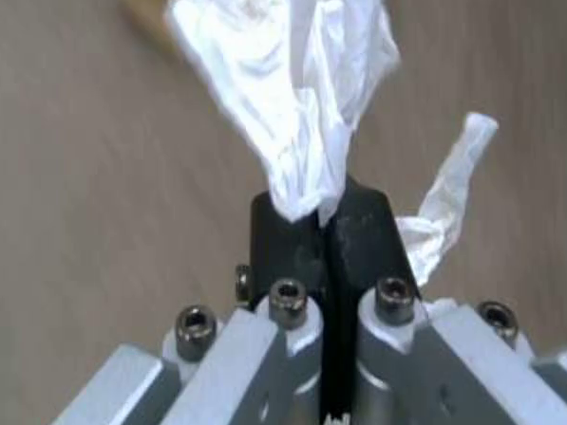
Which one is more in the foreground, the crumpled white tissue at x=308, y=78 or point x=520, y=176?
The crumpled white tissue at x=308, y=78
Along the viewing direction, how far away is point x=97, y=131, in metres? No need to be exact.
About 0.43 m
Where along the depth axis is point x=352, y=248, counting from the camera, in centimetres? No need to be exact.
About 11 cm
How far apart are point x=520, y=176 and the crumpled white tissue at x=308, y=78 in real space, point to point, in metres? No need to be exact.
About 0.38 m
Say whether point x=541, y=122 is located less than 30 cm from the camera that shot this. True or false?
False
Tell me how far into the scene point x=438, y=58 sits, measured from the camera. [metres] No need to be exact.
About 0.48 m
